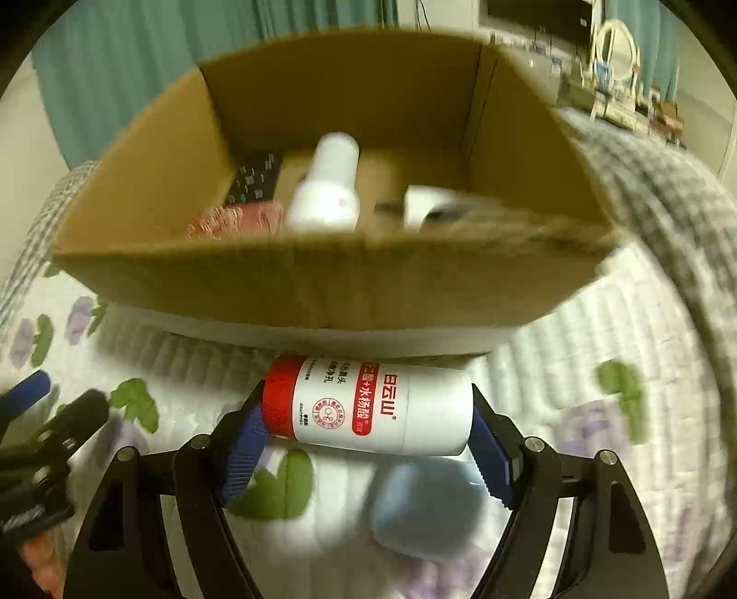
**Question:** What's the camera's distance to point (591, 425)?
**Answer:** 98 millimetres

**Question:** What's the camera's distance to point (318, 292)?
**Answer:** 68 millimetres

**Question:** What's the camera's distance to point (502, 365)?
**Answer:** 131 millimetres

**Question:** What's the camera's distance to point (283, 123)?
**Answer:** 192 millimetres

